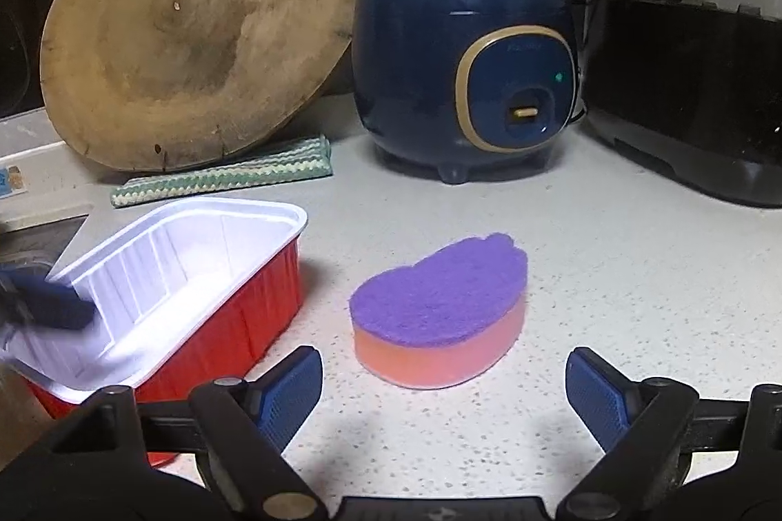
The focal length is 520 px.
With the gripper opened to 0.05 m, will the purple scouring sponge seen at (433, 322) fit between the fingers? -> No.
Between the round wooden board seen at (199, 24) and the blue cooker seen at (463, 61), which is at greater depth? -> The round wooden board sits farther back.
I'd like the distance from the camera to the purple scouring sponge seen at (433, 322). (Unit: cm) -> Its depth is about 24.1 cm.
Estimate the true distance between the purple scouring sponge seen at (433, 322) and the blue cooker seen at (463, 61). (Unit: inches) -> That's roughly 9.3 in.
